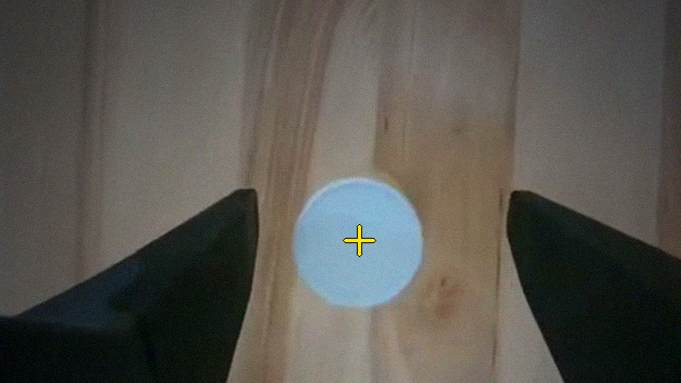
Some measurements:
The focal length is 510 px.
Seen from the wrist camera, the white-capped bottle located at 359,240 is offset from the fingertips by 0.6 cm left.
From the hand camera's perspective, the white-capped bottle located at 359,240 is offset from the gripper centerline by 0.2 cm down.
